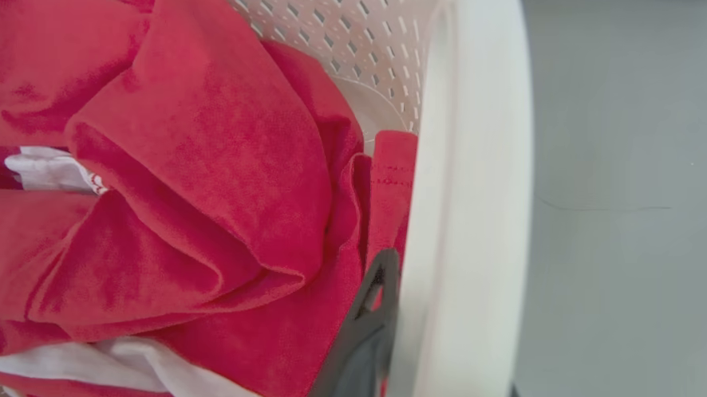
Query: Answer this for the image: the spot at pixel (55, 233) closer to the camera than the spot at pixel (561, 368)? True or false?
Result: true
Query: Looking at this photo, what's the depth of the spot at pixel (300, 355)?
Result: ~148 millimeters
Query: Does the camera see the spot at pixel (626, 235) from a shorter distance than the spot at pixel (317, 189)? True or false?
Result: false
